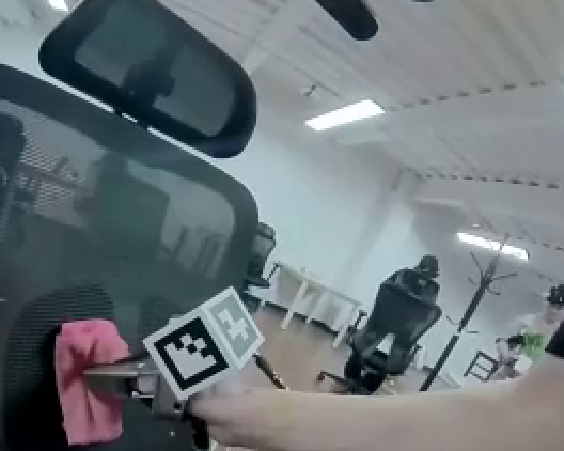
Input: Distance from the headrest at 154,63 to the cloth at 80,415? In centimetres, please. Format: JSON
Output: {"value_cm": 43.3}
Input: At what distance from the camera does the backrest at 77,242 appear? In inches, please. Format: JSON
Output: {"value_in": 12.0}
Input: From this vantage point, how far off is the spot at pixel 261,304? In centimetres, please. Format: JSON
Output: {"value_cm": 442.6}
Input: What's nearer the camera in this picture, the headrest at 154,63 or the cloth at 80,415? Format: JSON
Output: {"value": "cloth"}
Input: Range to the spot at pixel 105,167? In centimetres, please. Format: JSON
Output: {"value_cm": 34.5}
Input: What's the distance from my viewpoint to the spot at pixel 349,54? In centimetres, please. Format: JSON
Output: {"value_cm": 307.8}
